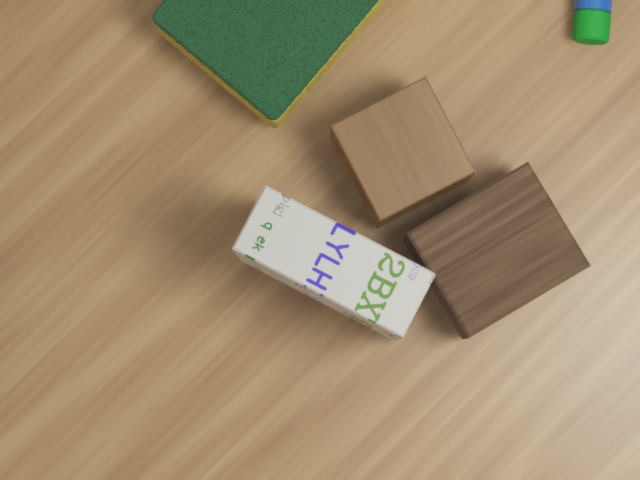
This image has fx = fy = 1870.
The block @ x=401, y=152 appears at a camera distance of 77 centimetres.
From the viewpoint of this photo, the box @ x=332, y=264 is 72 centimetres away.
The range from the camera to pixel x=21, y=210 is 81 centimetres.
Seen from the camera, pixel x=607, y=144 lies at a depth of 81 centimetres.
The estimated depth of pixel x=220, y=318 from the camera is 81 centimetres.
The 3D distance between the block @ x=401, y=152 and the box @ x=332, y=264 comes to 7 centimetres.
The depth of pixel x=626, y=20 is 81 centimetres.
